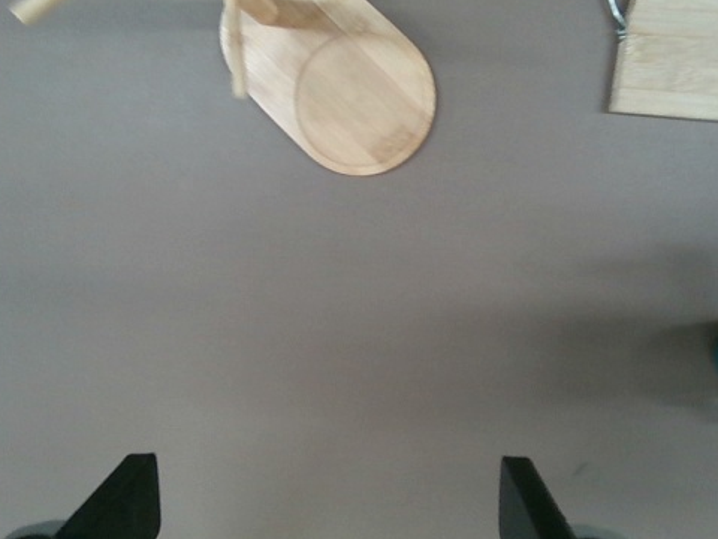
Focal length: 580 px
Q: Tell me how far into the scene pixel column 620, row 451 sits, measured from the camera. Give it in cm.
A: 59
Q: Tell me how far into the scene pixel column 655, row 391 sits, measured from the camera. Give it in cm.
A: 58
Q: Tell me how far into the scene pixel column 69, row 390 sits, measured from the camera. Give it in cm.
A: 63
